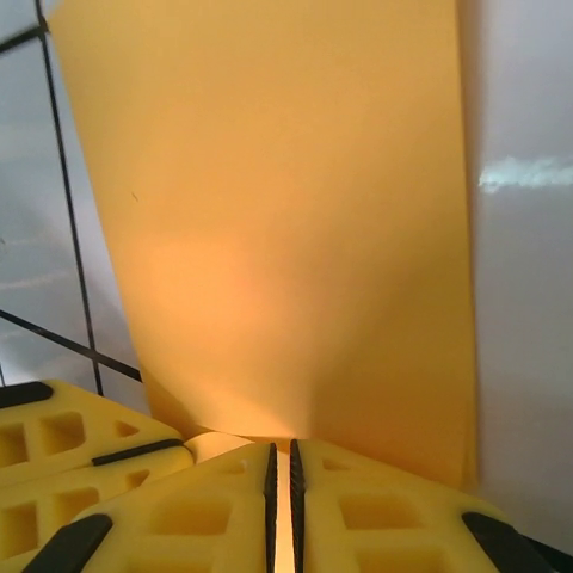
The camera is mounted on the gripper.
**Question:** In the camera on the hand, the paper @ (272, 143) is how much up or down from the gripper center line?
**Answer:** up 58 millimeters

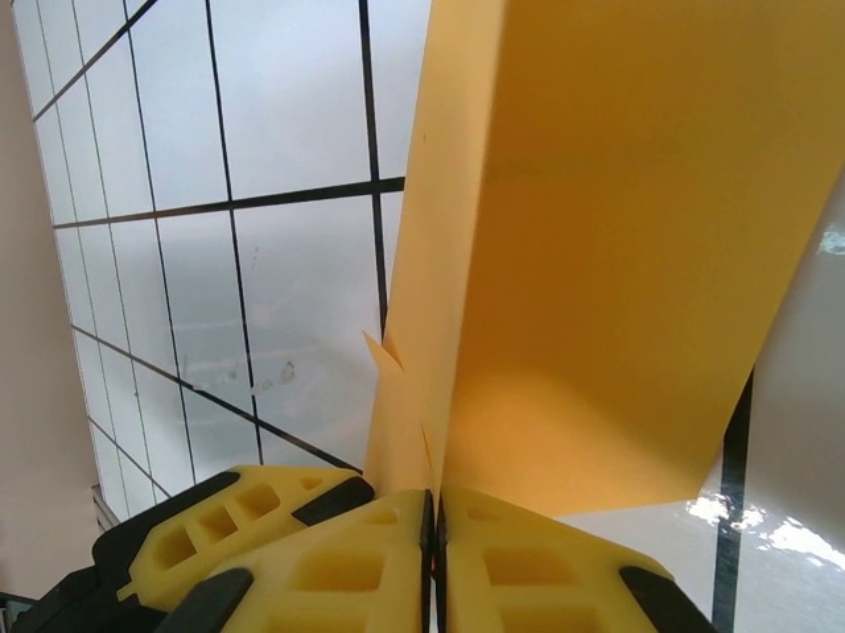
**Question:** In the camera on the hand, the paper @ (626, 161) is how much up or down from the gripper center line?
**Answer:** up 57 millimeters

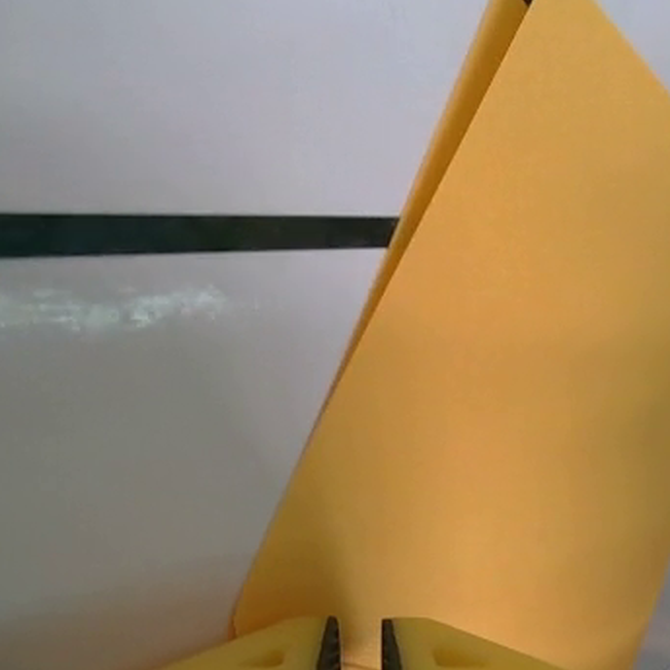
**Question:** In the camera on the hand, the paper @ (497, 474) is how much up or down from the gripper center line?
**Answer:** up 5 millimeters

